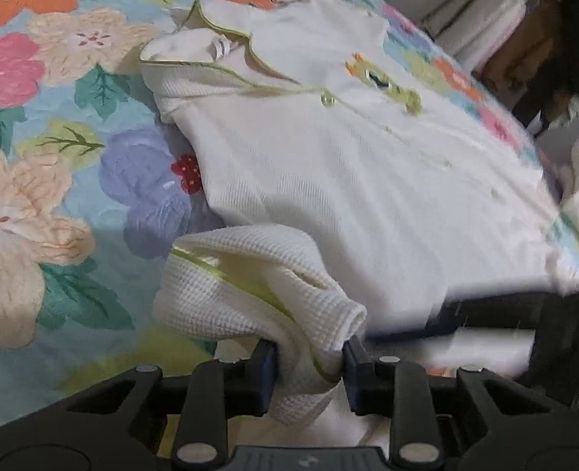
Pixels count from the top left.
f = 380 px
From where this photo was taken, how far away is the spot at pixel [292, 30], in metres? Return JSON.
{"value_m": 0.482}
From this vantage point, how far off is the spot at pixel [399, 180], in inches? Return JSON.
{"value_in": 16.2}
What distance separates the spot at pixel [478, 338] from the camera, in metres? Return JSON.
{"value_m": 0.201}
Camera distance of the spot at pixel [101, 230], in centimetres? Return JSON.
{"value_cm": 24.5}
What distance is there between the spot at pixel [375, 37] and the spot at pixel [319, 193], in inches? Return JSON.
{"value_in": 19.4}
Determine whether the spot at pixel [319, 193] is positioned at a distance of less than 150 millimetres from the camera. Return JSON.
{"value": false}
